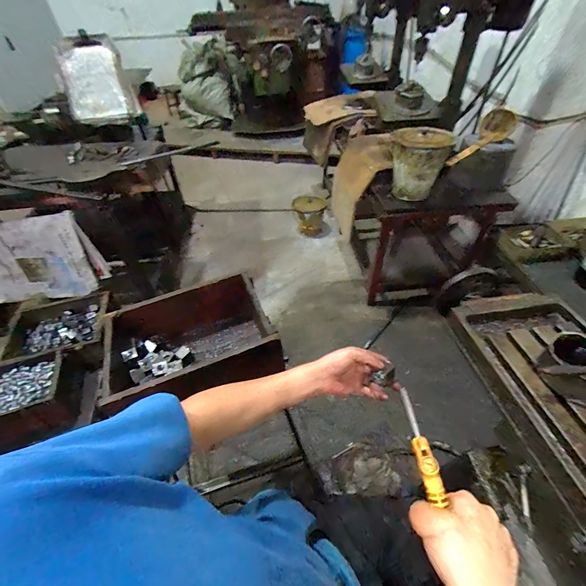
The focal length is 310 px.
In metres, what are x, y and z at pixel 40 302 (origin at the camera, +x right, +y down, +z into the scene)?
(-1.187, 0.047, 1.437)

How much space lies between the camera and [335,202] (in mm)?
2045

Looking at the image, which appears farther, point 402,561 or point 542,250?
point 542,250

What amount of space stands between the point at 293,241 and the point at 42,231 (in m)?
1.571

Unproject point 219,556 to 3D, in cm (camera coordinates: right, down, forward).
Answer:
(-6.1, 21.6, 25.1)

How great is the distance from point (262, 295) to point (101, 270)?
876 millimetres

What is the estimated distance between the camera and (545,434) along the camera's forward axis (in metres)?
0.463

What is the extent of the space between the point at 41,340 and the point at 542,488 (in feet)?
5.521

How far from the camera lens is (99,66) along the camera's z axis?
113.5cm

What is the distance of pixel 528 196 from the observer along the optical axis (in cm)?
182.4

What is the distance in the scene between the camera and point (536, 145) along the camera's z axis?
1.703 meters

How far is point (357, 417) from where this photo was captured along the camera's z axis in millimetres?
1292

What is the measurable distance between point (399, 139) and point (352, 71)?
1.166 m

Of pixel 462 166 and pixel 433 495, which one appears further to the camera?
pixel 462 166

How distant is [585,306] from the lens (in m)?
1.271

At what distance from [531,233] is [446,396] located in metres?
0.861

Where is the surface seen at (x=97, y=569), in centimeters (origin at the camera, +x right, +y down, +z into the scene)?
(-11.1, 15.8, 17.4)

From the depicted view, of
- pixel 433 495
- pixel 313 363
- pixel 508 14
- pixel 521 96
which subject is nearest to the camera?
pixel 433 495

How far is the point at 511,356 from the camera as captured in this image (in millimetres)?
564

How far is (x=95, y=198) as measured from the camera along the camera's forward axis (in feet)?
3.888

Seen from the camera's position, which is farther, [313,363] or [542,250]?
[542,250]

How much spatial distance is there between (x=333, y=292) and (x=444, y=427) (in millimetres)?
960

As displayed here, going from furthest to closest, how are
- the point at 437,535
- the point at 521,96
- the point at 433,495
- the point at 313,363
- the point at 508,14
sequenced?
the point at 521,96, the point at 508,14, the point at 313,363, the point at 433,495, the point at 437,535
